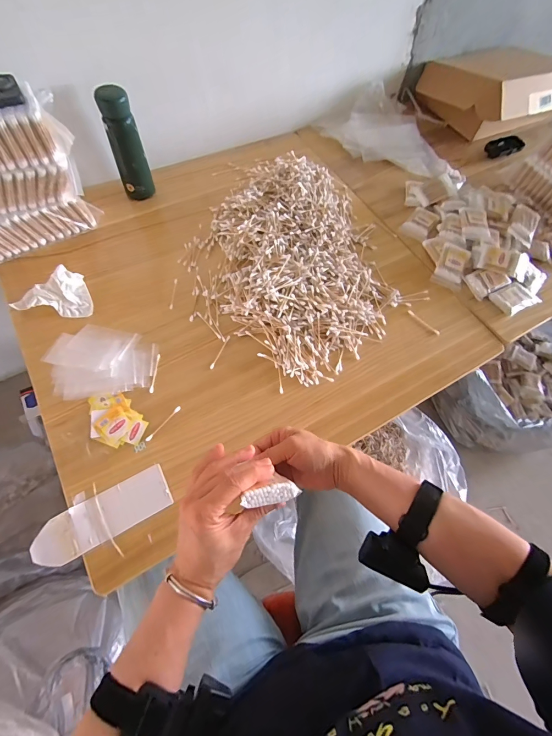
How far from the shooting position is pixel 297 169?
2.607 ft

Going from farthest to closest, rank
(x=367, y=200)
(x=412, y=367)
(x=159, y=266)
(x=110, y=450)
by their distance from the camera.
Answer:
(x=367, y=200)
(x=159, y=266)
(x=412, y=367)
(x=110, y=450)

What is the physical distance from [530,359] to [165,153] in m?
1.358

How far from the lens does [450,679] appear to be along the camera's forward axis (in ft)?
1.237

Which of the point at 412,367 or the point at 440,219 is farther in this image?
the point at 440,219

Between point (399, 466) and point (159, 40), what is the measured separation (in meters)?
1.321

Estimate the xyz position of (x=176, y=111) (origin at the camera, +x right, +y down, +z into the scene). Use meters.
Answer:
(-0.282, -0.730, 0.940)

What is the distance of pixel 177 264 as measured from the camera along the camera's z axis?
731 mm

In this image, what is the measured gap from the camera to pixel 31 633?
0.725m

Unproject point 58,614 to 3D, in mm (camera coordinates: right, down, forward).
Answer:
(-498, 563, 756)

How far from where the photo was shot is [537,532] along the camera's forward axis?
103.9 centimetres

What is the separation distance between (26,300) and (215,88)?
750mm

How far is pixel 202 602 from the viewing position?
300 mm

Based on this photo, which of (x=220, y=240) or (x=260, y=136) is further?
(x=260, y=136)

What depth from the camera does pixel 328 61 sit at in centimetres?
87.1

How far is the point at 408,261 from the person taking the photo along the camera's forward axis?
78.6 cm

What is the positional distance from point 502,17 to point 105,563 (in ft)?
5.746

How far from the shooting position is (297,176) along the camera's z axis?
0.785 metres

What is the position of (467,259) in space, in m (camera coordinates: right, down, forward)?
(0.432, -0.244, 0.745)

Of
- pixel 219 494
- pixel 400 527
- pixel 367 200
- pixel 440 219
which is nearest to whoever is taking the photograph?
pixel 219 494

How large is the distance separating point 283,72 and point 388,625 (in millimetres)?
1210

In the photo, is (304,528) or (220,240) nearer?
(304,528)

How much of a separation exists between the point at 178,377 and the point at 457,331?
57.0 cm
